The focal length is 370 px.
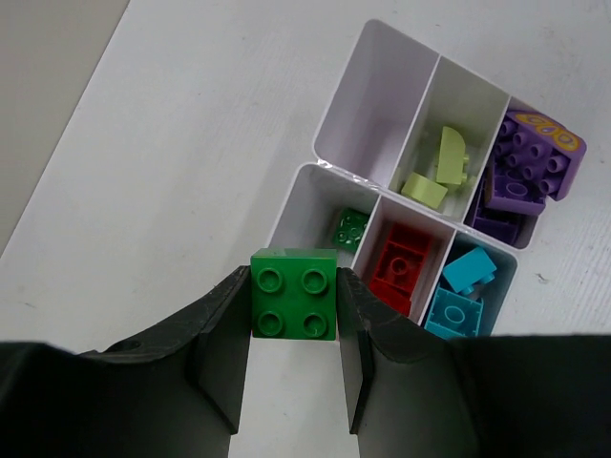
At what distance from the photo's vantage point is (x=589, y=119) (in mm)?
312

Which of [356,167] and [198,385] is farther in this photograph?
[356,167]

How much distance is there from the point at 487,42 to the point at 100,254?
1.434 ft

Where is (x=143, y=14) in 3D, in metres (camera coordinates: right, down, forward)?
(-0.190, -0.254, 0.428)

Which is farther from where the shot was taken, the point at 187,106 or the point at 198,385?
the point at 187,106

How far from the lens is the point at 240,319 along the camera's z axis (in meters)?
0.115

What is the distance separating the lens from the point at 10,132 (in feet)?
1.283

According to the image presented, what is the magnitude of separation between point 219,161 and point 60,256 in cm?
20.8

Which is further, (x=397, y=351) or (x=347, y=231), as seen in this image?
(x=347, y=231)

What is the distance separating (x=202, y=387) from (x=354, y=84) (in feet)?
0.703

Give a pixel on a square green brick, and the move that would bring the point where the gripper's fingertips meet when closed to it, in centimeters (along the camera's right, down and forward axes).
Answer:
(293, 297), offset (0.0, 0.7, -1.3)

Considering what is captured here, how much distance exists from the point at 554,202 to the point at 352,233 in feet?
0.558

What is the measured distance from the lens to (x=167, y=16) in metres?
0.420

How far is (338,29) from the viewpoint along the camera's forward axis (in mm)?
373

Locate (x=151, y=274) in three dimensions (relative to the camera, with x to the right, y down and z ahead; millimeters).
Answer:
(-160, 41, 380)

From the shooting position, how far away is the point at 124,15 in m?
0.434

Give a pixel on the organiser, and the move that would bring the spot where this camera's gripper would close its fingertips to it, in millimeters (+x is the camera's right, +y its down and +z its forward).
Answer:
(368, 106), offset (52, -115, 139)

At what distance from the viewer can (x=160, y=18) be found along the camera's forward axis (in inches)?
16.61

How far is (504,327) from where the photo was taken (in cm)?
30.5
